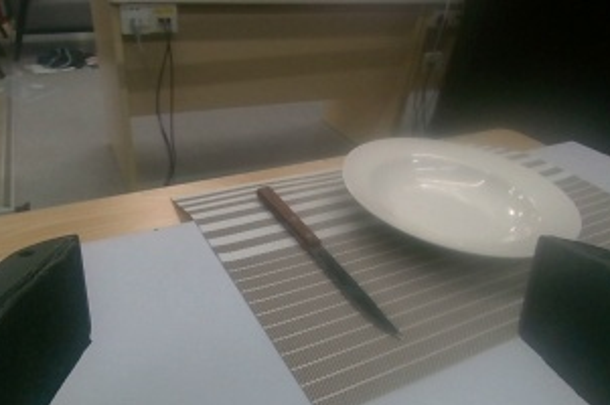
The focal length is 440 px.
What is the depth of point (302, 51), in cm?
166.4
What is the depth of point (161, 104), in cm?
152.5
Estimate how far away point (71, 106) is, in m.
2.480
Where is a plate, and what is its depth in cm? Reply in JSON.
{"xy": [459, 197], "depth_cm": 45.4}
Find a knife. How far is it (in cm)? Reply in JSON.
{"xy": [353, 292], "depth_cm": 33.9}
